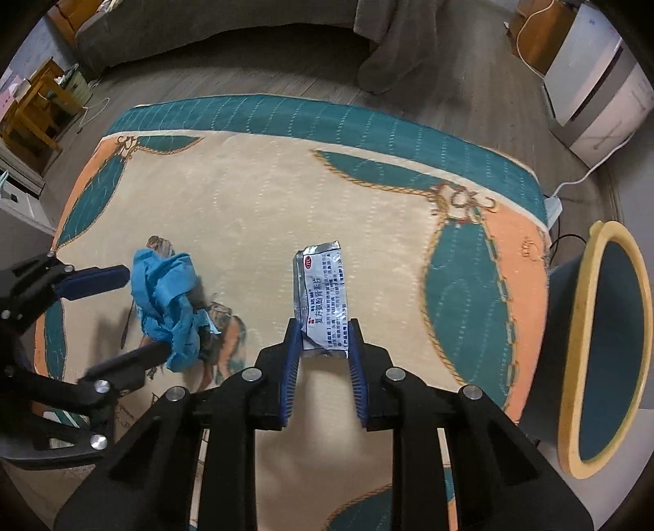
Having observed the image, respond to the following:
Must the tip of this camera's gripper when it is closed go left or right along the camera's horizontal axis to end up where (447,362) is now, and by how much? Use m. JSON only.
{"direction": "right", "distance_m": 0.072}

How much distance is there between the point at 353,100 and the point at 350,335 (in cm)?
56.2

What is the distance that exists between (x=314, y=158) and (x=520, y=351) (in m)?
0.196

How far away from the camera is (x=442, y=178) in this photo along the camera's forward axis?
15.2 cm

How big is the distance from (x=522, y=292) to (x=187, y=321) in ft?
0.704

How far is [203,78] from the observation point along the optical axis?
0.550 m

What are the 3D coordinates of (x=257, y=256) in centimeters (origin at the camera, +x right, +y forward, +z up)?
(-4.3, 15.8, 0.7)

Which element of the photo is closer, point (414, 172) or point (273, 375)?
point (273, 375)

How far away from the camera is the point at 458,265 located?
5.58 inches

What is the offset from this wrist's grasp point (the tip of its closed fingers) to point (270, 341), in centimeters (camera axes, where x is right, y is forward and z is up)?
(-3.3, 1.6, -0.8)

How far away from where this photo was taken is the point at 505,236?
142mm

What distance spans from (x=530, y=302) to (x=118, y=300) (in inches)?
12.55

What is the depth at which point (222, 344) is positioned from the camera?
0.480ft

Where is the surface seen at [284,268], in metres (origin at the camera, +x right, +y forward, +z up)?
(-0.024, 0.155, -0.001)

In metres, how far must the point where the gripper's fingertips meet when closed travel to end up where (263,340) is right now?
0.042

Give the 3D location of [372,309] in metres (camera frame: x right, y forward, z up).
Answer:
(0.028, 0.144, -0.024)

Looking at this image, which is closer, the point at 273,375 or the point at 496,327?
the point at 273,375

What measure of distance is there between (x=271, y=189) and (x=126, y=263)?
140mm

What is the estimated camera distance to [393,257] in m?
0.149

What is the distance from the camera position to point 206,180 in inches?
6.85

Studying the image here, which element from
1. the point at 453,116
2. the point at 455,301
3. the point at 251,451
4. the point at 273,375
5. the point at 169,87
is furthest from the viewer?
the point at 169,87

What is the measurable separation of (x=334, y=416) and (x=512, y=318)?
130mm

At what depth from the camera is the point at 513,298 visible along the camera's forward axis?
0.133 m

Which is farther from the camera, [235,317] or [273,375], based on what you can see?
[235,317]

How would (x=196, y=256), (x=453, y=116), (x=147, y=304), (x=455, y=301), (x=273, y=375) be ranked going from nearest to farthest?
1. (x=273, y=375)
2. (x=147, y=304)
3. (x=455, y=301)
4. (x=196, y=256)
5. (x=453, y=116)

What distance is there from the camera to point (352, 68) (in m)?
0.517

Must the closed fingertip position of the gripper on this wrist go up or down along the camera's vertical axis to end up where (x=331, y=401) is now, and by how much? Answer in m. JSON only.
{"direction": "down", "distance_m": 0.042}
